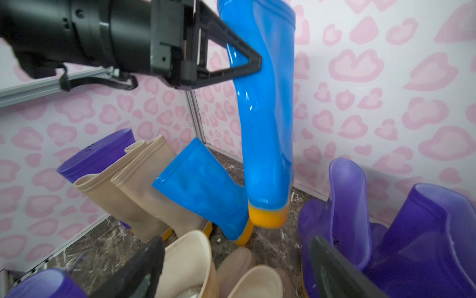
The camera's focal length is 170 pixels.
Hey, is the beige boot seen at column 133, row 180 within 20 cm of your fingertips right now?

Nope.

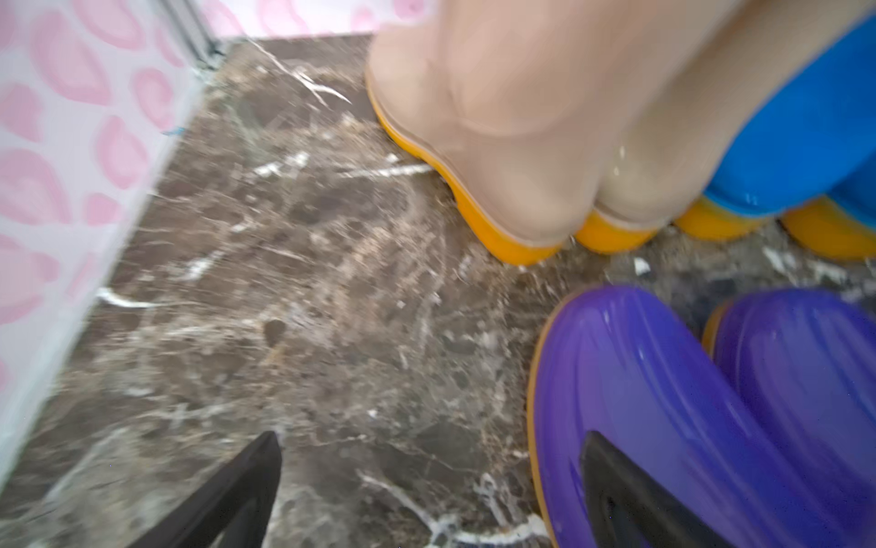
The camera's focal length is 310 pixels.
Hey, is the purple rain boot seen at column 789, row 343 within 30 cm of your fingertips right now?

Yep.

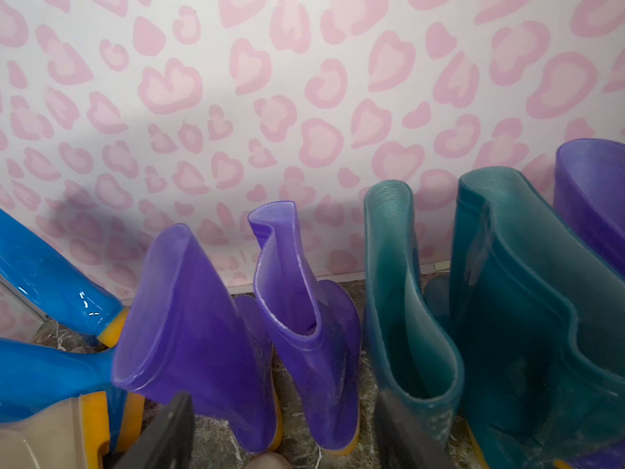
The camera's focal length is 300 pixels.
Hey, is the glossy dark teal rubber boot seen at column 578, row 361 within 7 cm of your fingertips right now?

Nope.

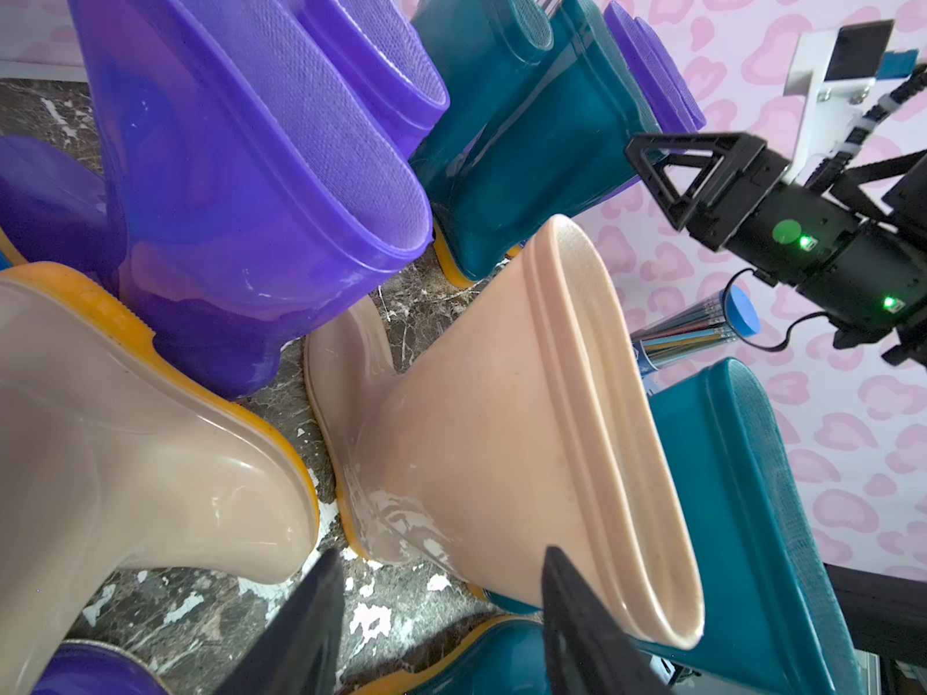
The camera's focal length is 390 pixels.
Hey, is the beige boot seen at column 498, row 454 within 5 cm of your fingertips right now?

Nope.

